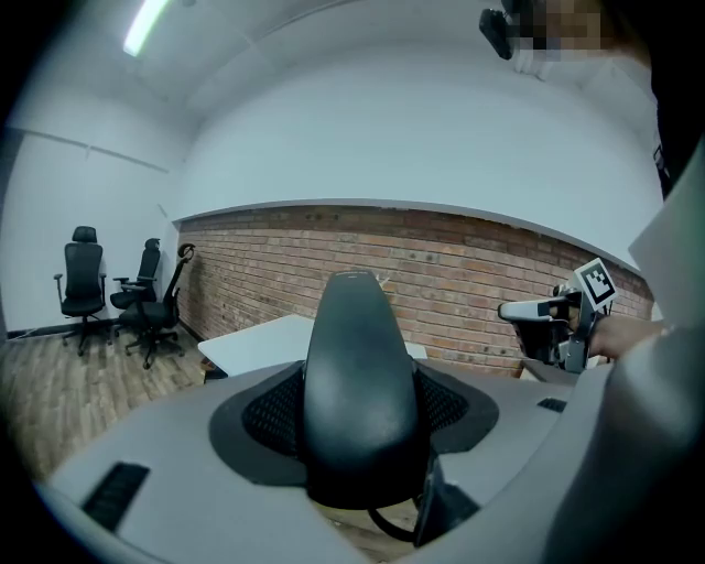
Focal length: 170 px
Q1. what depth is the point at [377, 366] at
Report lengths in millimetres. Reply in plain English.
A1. The point at [377, 366] appears at a camera distance of 95 mm.

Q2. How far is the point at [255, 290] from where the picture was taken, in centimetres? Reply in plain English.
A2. From where the picture was taken, the point at [255, 290] is about 110.2 cm away.

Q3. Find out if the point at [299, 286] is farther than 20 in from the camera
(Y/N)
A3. Y

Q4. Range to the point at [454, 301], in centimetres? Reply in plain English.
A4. The depth of the point at [454, 301] is 73.9 cm.

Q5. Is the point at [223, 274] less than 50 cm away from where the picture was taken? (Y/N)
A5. N

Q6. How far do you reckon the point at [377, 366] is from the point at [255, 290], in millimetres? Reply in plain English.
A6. Going straight from the point at [377, 366] to the point at [255, 290] covers 1242 mm.

